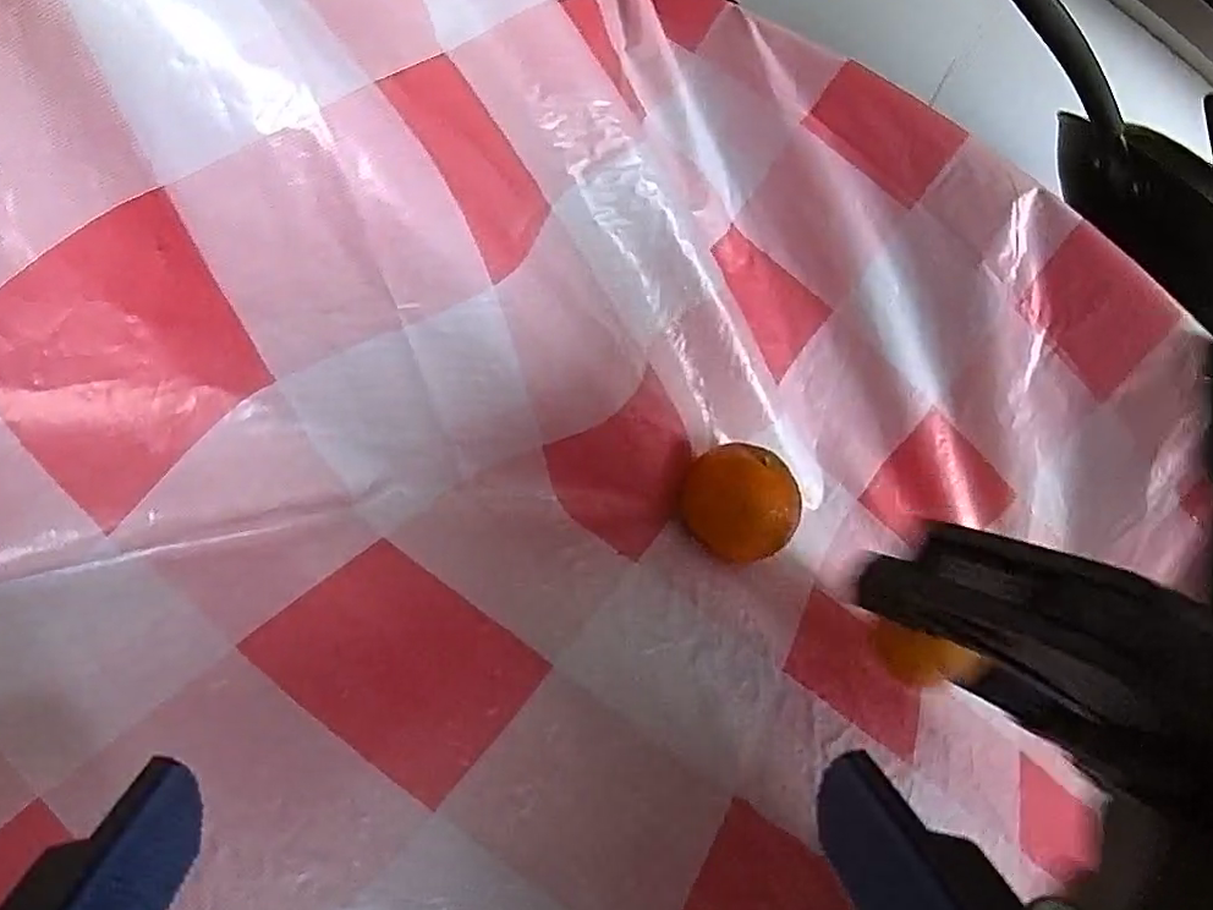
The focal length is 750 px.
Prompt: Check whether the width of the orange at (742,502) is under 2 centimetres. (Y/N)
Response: N.

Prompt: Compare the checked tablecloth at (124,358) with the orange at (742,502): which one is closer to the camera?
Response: The checked tablecloth.

